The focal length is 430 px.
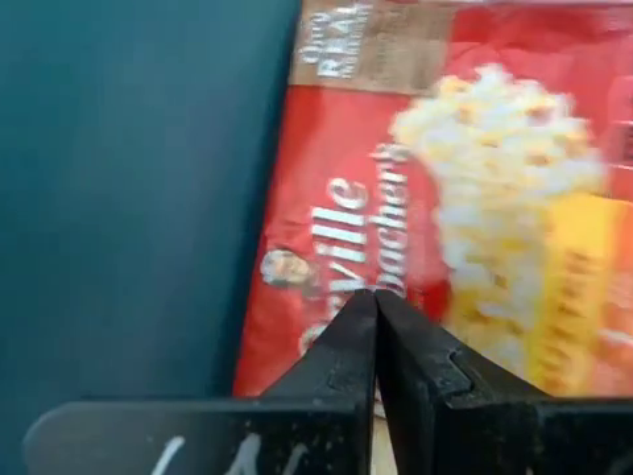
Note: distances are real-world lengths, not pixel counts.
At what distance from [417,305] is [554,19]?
8.3cm

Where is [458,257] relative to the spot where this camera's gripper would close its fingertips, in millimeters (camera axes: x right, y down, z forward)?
(21, -15, 0)

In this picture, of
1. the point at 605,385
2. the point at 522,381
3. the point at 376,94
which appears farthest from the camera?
the point at 376,94

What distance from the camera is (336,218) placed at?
12.1 centimetres

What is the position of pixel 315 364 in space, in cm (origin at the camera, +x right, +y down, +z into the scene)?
(0.0, 2.0, 6.8)

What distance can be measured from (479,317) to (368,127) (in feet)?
0.20

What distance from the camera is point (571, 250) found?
0.330 ft

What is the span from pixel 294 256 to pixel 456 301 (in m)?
0.05

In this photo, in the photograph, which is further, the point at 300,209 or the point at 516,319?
the point at 300,209

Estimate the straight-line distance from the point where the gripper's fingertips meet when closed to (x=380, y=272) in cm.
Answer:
1.3

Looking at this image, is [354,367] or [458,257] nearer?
[354,367]

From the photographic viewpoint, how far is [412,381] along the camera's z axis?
0.230 ft

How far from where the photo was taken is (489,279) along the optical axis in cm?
10.6

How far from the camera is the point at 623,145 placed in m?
0.10

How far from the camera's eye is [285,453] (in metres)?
0.04

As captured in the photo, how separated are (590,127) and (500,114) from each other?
0.071 feet

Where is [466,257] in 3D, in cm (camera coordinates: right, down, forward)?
(3.9, 0.5, 10.8)

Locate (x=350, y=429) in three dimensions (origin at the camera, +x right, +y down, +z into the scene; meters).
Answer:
(0.003, 0.017, 0.037)

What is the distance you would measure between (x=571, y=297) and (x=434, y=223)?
0.123 ft

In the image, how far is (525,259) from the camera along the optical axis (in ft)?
0.34

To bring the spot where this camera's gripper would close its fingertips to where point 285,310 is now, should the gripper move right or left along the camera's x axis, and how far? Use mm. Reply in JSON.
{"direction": "left", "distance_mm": 24}

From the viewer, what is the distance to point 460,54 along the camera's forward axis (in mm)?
115

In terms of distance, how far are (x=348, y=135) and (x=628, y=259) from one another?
77 mm

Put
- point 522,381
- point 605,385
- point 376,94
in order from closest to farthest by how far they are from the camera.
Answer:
point 522,381 → point 605,385 → point 376,94

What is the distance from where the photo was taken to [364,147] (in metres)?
0.12

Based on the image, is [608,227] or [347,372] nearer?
[347,372]
